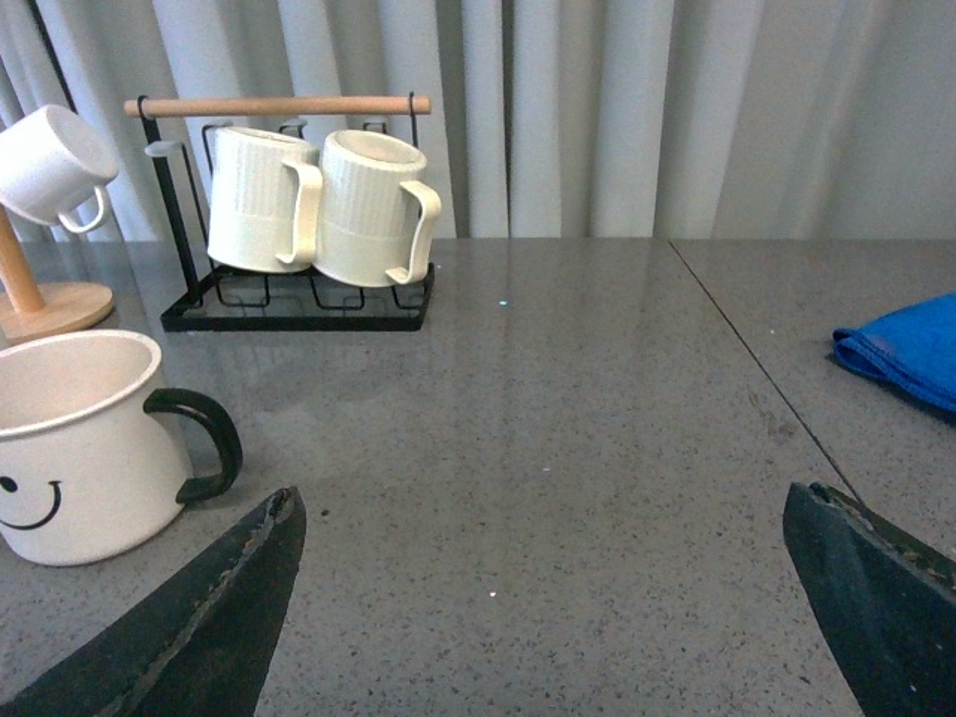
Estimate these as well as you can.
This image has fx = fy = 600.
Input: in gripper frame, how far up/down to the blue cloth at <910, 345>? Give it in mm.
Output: 119 down
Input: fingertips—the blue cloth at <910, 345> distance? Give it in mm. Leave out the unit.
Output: 417
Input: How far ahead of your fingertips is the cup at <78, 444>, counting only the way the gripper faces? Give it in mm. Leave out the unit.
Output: 128
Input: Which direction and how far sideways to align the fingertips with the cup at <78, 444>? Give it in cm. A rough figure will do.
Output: 18 to the left
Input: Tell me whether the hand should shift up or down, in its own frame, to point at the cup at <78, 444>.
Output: down
